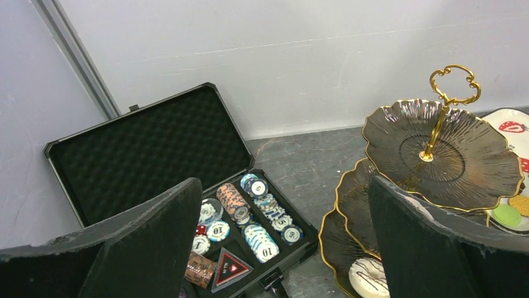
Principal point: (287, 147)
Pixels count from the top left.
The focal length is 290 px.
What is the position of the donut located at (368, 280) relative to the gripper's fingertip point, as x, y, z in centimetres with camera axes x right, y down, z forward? [12.1, 17.6, 27.1]
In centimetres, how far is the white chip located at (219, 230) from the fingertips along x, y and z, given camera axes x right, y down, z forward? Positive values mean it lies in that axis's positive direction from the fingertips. [-11.7, 12.5, 35.3]
